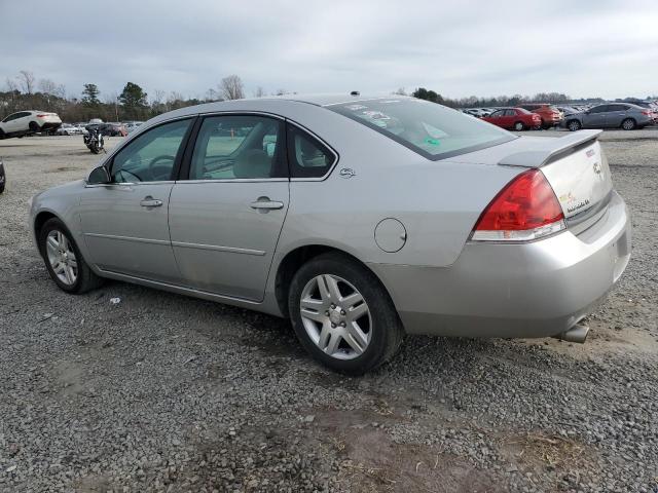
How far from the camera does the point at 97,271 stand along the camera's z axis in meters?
4.51

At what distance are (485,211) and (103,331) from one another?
2.94 m

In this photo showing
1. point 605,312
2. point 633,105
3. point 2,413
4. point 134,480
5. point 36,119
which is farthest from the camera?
point 36,119

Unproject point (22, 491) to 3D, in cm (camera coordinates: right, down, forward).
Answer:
(-131, 105, 231)

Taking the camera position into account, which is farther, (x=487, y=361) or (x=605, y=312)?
(x=605, y=312)

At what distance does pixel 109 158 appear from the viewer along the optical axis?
430cm

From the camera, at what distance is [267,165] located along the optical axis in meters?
3.27

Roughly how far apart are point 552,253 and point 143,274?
2.94 metres

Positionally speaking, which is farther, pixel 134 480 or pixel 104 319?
pixel 104 319

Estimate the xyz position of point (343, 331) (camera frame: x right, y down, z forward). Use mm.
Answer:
(83, 475, 3023)

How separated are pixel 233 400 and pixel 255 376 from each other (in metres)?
0.27

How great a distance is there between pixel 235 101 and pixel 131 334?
1825mm

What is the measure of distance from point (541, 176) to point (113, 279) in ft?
12.2

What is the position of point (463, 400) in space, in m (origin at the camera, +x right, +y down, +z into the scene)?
(0.70, 0.80, 2.81)

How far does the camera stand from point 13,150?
26797 mm

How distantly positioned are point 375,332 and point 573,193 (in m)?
1.20

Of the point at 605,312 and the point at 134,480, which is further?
the point at 605,312

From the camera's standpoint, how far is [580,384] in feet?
9.44

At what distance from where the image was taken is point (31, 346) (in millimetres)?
3750

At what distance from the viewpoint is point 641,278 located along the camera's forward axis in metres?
4.43

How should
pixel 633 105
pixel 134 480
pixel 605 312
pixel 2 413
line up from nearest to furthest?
1. pixel 134 480
2. pixel 2 413
3. pixel 605 312
4. pixel 633 105

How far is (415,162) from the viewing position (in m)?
2.72

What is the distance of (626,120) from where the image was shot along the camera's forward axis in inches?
1089
